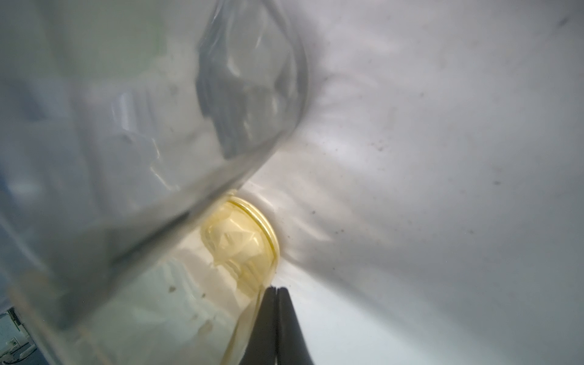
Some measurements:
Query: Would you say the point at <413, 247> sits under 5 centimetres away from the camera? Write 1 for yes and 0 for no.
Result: 0
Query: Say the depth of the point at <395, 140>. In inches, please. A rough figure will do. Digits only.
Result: 3
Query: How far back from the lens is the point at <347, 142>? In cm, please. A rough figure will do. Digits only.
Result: 7
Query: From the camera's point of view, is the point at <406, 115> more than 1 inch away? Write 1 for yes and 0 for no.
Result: 1
